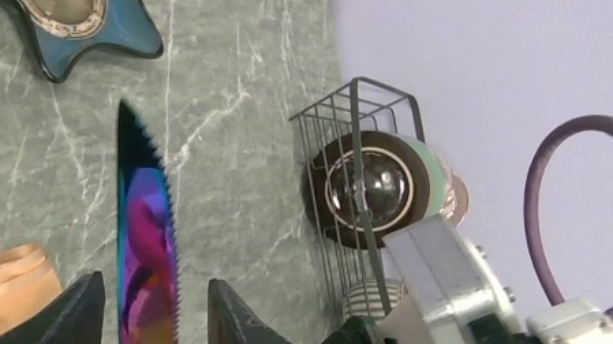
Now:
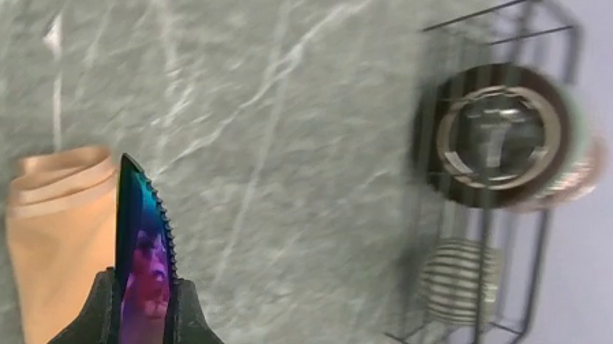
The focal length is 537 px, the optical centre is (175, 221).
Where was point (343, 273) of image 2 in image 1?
[274, 327]
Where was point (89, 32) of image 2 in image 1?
[10, 159]
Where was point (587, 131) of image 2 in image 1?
[440, 170]
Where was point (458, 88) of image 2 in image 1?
[327, 157]
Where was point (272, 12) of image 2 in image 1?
[157, 125]
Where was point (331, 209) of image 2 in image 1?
[247, 272]
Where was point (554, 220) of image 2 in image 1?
hidden
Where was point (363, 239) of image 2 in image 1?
[285, 295]
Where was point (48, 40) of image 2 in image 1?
out of view
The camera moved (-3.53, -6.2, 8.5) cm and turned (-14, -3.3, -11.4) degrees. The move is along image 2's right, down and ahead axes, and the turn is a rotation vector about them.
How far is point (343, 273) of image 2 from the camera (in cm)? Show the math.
Match in image 1: (274, 327)
Lens distortion: small
Corrected for the turn = (274, 327) rotated by (14, 3.3, 11.4) degrees = (294, 216)
Shift in y = 216 - 273 = -57 px
Pixels from centre = 216 - 221 = -5 px
Depth = (focal length * move down - pixels from centre * move ahead) / shift = (537 * (-6.2) - (-5) * 8.5) / (-57) = (-3329.4 - (-42.5)) / (-57) = -3286.9 / (-57) = 57.7 cm
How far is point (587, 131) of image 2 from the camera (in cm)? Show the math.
Match in image 1: (440, 170)
Lens distortion: too large to triangulate
Depth: about 59.1 cm
